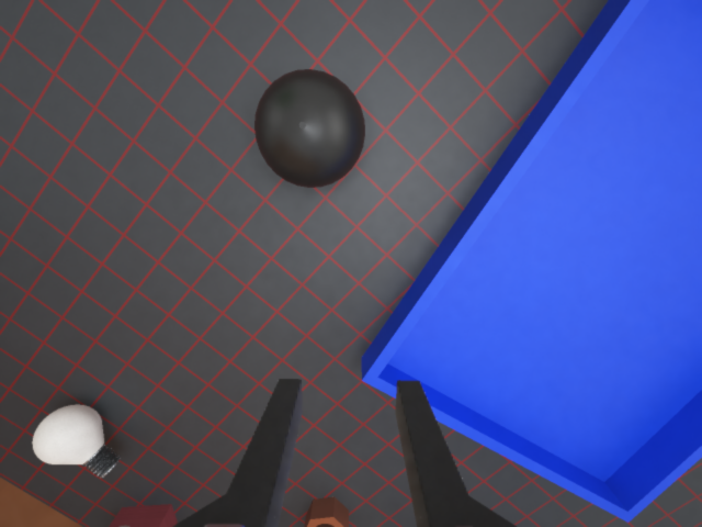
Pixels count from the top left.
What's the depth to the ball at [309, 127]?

14.8 cm

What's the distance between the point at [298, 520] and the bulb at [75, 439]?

18.5 cm

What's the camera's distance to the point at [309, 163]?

15.7 cm

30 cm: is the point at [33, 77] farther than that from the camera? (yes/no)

no

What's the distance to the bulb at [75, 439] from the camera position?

23.0 cm

